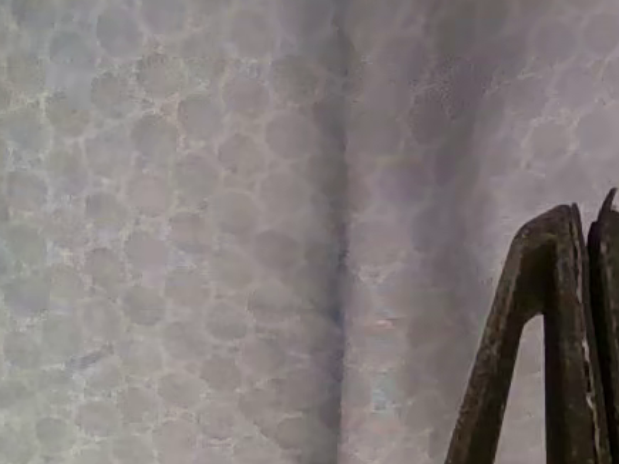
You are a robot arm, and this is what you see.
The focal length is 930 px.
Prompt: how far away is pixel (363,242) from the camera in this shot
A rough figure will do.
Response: Approximately 142mm.

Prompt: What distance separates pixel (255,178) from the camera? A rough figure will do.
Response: Approximately 147mm.

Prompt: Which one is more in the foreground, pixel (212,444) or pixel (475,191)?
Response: Pixel (475,191).

